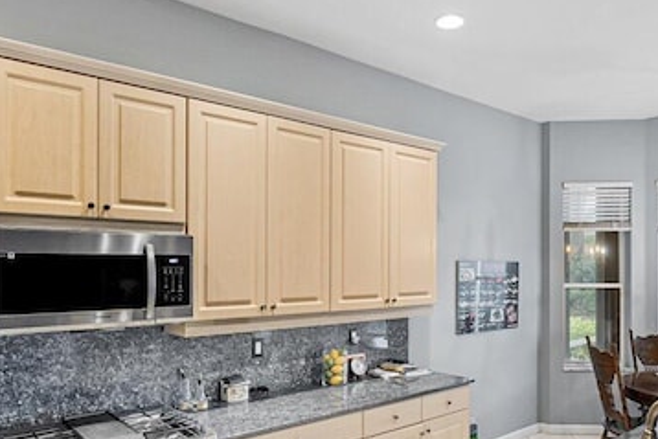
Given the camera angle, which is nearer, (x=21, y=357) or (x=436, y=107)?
(x=21, y=357)

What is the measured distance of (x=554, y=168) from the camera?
5201 mm

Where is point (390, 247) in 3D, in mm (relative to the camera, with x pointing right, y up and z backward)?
(409, -179, -3580)

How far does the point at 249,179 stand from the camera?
301cm

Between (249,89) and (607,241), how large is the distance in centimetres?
375

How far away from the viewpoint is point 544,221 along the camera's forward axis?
205 inches

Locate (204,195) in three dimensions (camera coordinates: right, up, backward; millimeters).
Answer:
(-590, 114, -2869)

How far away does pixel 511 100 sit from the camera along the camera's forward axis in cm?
466

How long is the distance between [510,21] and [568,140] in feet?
7.97

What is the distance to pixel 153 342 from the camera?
3.00 meters

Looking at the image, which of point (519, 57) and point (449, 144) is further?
point (449, 144)

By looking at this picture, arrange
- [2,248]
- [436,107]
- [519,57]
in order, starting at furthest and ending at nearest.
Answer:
[436,107], [519,57], [2,248]

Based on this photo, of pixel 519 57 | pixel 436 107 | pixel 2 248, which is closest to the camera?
pixel 2 248

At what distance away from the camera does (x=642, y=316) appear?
4.94 m

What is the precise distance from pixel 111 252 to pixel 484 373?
3283 millimetres

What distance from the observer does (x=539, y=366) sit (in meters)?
5.13

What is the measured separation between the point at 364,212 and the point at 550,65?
1.73 metres

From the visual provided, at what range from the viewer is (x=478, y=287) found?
4.63 metres

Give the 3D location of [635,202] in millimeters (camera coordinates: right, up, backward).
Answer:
(2944, 161, -5051)

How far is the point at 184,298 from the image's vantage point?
2.74m

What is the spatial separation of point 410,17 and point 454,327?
244 centimetres

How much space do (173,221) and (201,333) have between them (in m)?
0.57
